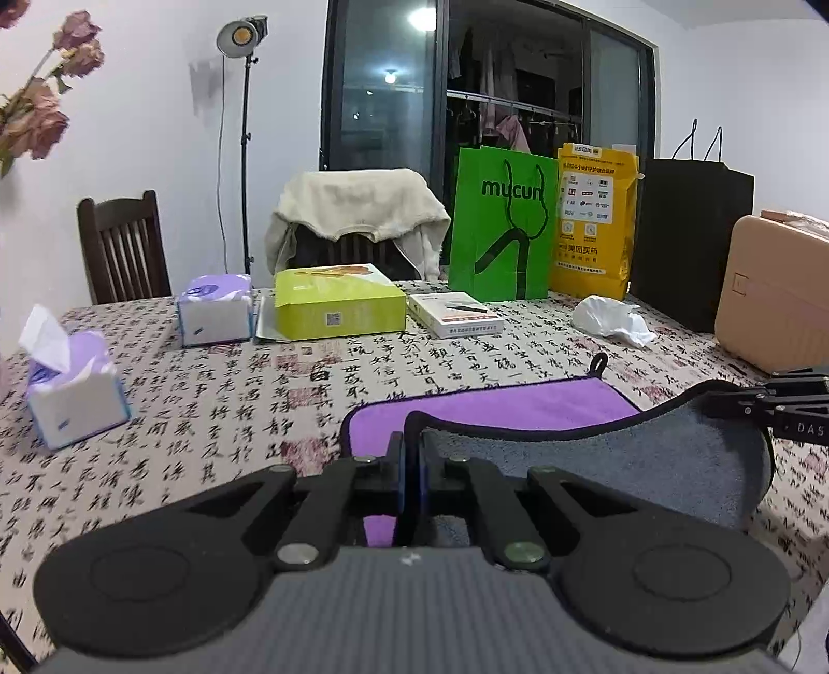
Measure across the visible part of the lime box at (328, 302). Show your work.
Physical size: about 17.4 cm
Endpoints: (274, 306), (406, 297)
Size in pixels = sqrt((406 - 274)^2 + (306 - 297)^2) = 132 px
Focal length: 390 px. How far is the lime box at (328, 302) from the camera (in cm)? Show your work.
Depth = focal length * physical size / size in pixels = 390 * 17.4 / 132 = 51.4 cm
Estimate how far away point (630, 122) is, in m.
2.210
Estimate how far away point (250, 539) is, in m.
0.063
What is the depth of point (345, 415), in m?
0.344
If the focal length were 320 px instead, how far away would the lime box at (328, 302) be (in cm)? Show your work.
Depth = focal length * physical size / size in pixels = 320 * 17.4 / 132 = 42.2 cm
